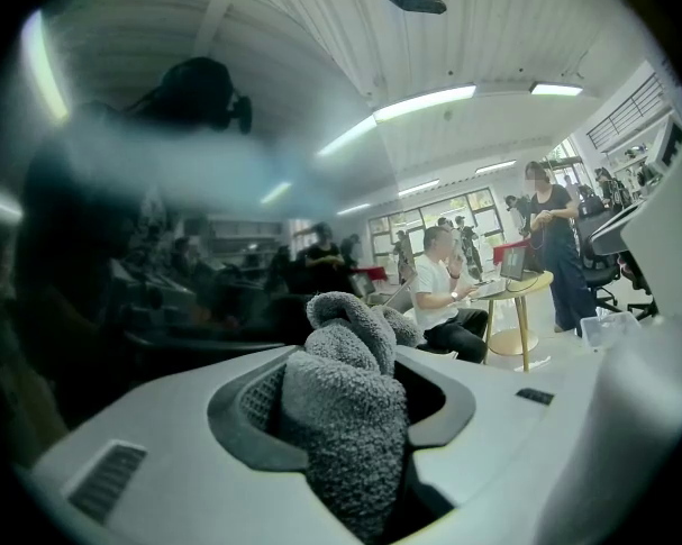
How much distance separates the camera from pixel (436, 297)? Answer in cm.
111.3cm
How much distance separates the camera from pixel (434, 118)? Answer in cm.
192.6cm
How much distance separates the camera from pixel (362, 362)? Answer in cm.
8.6cm
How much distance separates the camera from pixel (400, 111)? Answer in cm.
129.7cm
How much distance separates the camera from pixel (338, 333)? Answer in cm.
9.9cm
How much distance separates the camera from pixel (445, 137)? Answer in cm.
238.8cm
